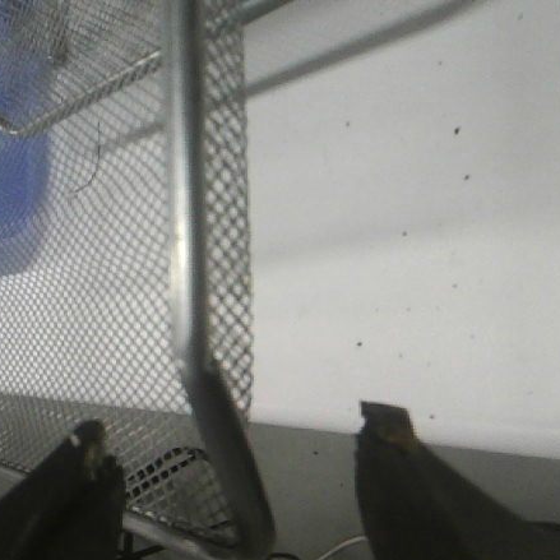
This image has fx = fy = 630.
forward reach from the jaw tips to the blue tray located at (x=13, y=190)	28.5 cm
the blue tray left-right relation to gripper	left
